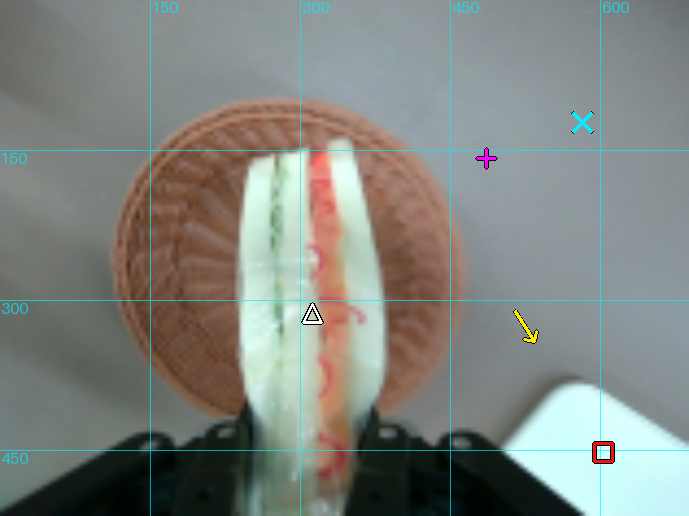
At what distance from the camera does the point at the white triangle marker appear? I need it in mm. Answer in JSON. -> {"value_mm": 131}
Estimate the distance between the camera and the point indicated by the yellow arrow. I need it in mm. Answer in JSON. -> {"value_mm": 405}
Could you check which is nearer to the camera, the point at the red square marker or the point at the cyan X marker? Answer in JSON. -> {"value": "point at the cyan X marker"}
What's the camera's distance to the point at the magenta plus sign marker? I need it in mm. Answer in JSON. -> {"value_mm": 365}
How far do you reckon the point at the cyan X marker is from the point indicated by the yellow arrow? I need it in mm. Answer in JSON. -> {"value_mm": 204}
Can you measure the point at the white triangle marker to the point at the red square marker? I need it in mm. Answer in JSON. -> {"value_mm": 444}
